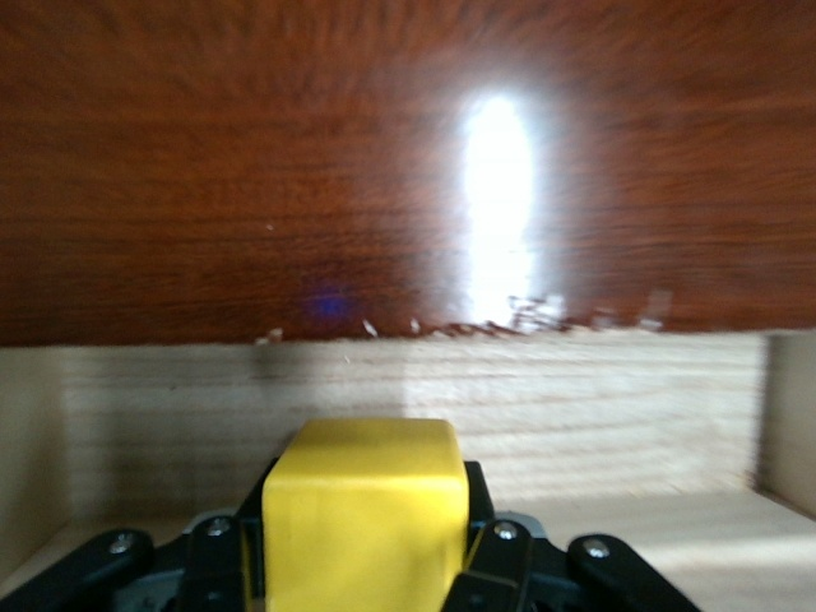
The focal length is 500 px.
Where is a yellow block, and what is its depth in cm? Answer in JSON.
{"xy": [366, 494], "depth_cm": 11.8}
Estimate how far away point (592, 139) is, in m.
0.114
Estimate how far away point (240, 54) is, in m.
0.104
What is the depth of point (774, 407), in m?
0.220
